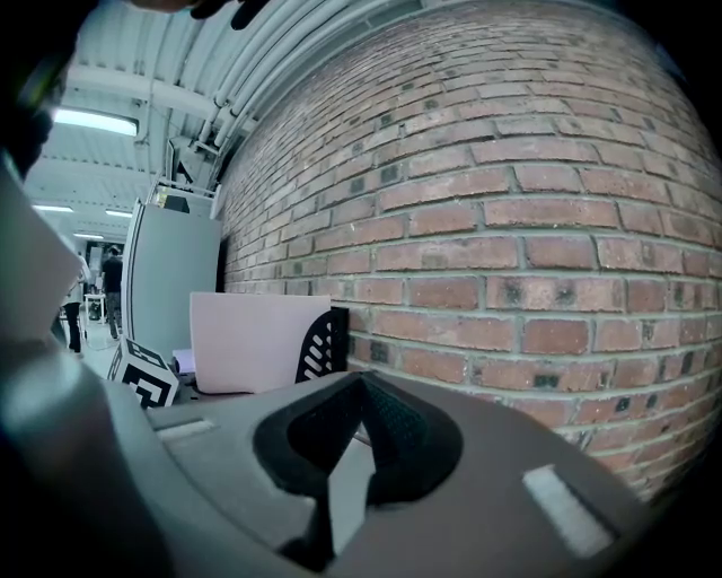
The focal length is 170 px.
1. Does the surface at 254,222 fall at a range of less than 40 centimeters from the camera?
no
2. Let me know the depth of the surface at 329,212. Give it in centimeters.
approximately 39.5 centimeters
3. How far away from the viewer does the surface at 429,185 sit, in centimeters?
approximately 26.3 centimeters
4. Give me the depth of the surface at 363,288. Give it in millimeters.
approximately 333 millimeters
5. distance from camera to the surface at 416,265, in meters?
approximately 0.276 meters
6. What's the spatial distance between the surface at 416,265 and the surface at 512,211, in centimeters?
approximately 17.4 centimeters
